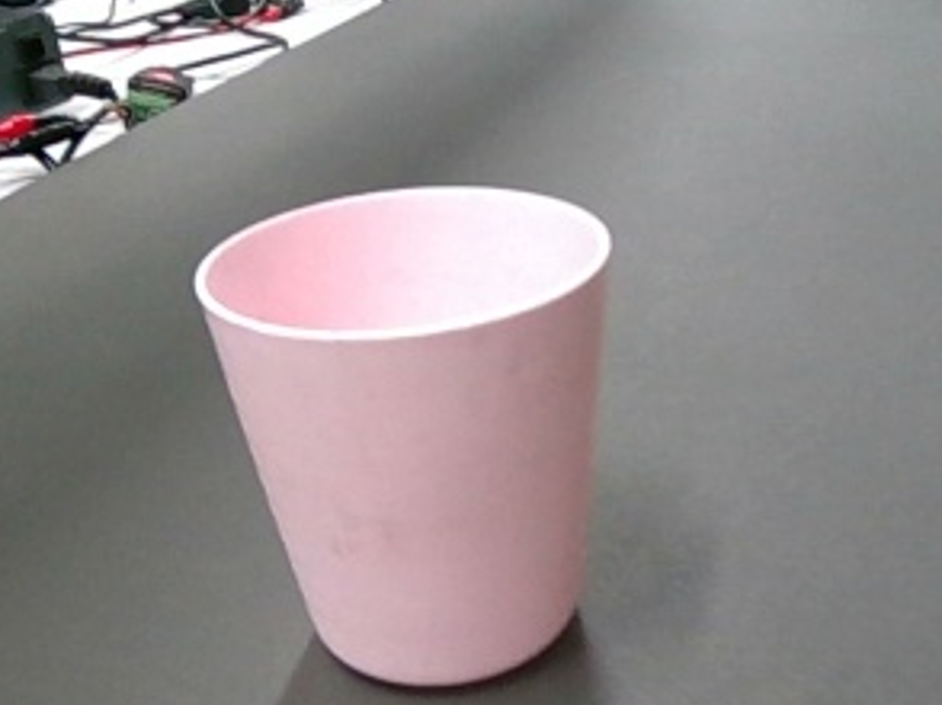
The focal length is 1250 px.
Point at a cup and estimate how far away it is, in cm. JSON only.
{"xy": [411, 427], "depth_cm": 21.1}
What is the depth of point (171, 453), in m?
0.343
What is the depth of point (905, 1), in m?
0.868
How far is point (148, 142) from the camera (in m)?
0.648
